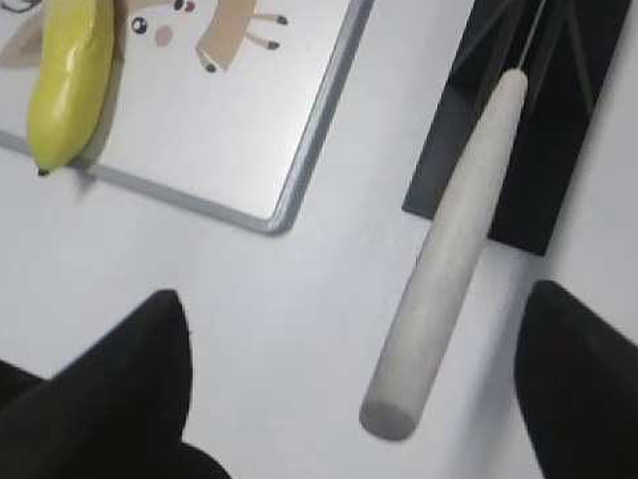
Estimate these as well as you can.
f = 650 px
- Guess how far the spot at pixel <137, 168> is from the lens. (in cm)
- Estimated at 38.0 centimetres.
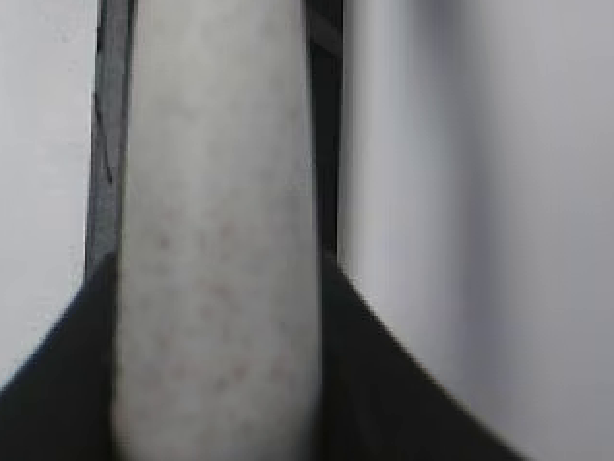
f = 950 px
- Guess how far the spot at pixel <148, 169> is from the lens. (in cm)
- Estimated at 8.5 centimetres.
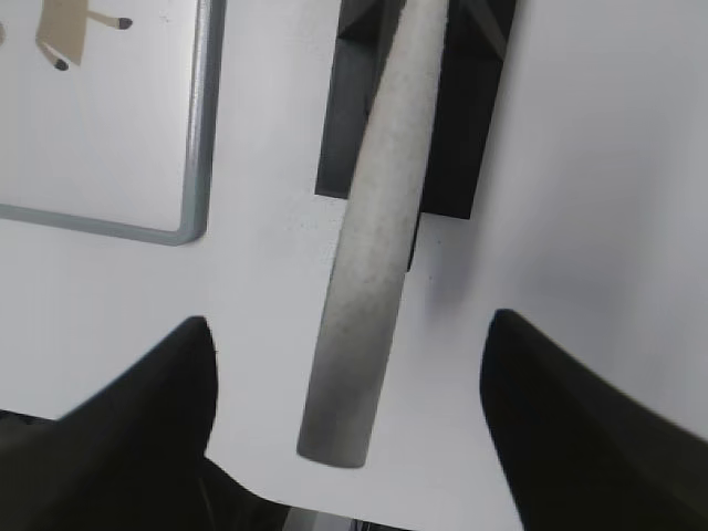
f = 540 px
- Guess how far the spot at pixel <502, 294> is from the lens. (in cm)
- Estimated at 27.6 centimetres.
